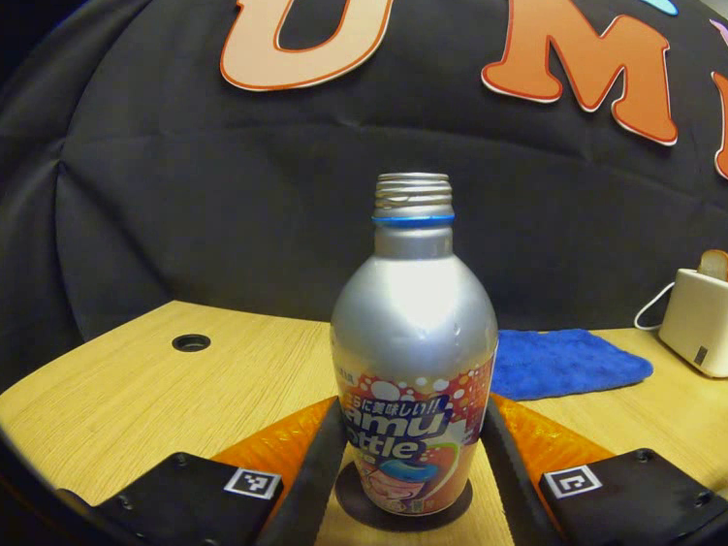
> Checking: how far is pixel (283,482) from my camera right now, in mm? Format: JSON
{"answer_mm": 68}
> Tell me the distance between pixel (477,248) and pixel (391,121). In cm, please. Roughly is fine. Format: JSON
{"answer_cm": 22}
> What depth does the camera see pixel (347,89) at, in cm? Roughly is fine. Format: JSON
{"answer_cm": 33}
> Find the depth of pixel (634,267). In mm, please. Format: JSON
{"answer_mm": 383}
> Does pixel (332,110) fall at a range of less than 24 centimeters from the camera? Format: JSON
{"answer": false}
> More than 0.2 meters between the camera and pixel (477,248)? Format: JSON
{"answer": true}
